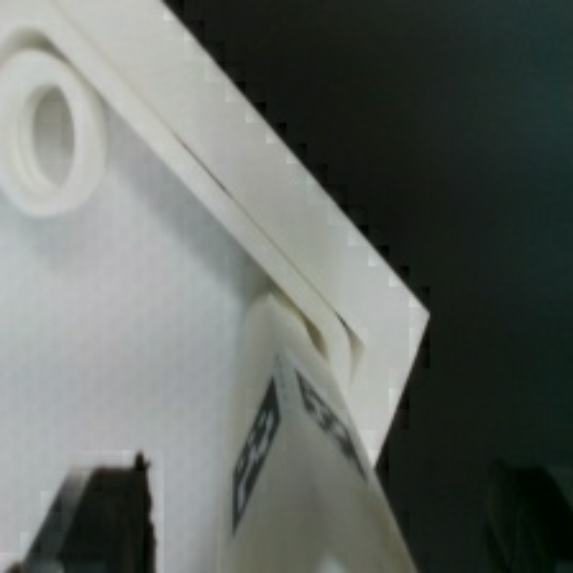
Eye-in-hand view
Q: From the camera, how far is pixel (21, 172)?
A: 3.6 inches
B: 2.2 inches
C: 5.9 inches
A: C
Q: Camera-to-pixel (351, 433) range?
A: 16.4 inches
B: 30.8 inches
C: 8.8 inches
D: 4.7 inches
A: D
Q: Camera-to-pixel (14, 420) range?
A: 3.4 inches
B: 6.9 inches
A: B
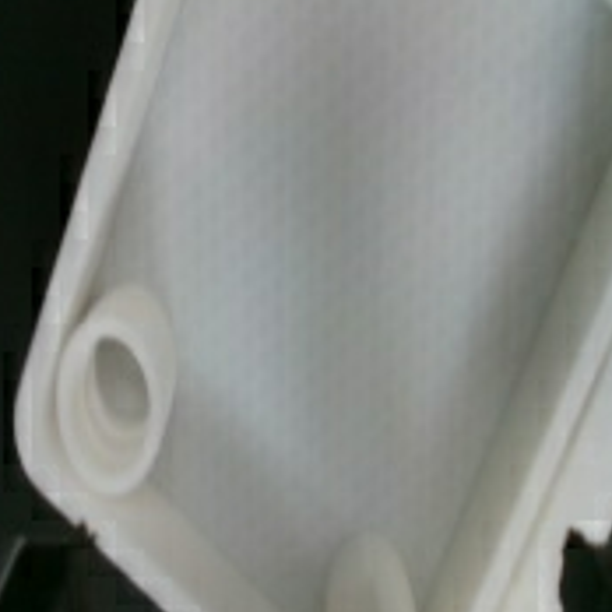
Q: From the camera, how far is pixel (279, 328)?
A: 18.8 inches
B: 12.0 inches
C: 4.9 inches
D: 7.7 inches
A: D
Q: Camera-to-pixel (5, 26) range?
A: 14.7 inches
B: 7.1 inches
A: B
Q: Camera-to-pixel (469, 181) range?
A: 4.0 inches
B: 7.5 inches
A: B
